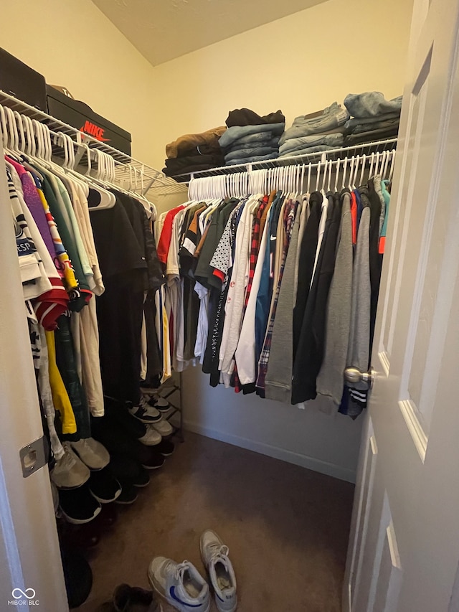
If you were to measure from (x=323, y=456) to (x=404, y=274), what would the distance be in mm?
1471

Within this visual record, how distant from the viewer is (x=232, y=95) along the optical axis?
1.56 meters

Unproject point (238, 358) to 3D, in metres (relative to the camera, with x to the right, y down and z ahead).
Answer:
(0.04, 0.21, 1.08)

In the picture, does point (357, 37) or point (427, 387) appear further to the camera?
point (357, 37)

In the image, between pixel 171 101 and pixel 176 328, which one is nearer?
pixel 176 328

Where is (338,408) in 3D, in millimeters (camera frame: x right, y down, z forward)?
(421, 395, 1023)

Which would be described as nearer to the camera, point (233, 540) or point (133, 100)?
point (233, 540)

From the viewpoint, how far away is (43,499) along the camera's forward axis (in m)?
0.50

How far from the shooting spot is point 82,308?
2.80 ft

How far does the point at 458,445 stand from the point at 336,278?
0.73 m

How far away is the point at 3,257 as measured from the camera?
16.4 inches

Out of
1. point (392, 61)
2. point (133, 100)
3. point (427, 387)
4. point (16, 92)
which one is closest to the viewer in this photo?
point (427, 387)

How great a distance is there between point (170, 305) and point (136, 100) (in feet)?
4.48

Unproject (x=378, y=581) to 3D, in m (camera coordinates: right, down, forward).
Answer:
(0.30, 0.56, 0.54)

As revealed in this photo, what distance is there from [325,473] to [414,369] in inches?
59.9

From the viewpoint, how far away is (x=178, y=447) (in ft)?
5.99

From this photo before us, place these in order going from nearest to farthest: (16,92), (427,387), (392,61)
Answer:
(427,387) < (16,92) < (392,61)

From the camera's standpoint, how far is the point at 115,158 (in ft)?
4.21

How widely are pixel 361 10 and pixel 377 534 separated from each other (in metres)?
2.02

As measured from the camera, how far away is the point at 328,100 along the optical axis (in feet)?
4.48

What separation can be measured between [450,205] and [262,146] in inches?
45.9

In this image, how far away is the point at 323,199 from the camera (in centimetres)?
103

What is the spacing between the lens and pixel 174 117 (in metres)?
1.72
